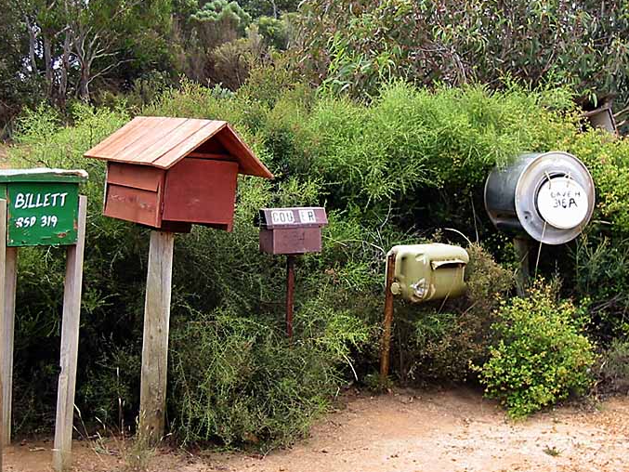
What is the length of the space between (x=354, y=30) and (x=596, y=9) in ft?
10.1

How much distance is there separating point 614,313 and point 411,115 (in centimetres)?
249

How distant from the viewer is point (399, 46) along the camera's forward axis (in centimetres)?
970

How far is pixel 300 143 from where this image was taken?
6.81m

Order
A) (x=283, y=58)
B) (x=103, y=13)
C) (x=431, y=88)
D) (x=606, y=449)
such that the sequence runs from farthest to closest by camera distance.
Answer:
(x=103, y=13) → (x=283, y=58) → (x=431, y=88) → (x=606, y=449)

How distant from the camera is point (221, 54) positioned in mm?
24370

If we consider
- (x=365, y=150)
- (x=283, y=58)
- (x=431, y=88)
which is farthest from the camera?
(x=283, y=58)

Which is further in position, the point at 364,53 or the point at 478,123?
the point at 364,53

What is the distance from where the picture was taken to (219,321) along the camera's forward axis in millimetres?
5125

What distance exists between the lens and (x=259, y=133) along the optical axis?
667cm

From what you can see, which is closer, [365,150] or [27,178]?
[27,178]

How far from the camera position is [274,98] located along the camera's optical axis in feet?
26.6

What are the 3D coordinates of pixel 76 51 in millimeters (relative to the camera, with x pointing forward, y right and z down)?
(22819, -6688, -5185)

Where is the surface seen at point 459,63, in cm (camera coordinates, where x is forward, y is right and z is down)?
(952, 170, -202)

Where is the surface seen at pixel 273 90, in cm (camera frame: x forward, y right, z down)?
(830, -42, -148)

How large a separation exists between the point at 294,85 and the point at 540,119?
262 cm

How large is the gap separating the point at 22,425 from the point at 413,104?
4.20 meters

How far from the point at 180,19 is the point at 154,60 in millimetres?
3756

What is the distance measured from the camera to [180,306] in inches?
210

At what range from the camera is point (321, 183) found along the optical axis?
6.74 meters

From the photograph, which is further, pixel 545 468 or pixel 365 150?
pixel 365 150

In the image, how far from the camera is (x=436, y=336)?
617 centimetres

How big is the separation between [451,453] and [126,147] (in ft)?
9.00
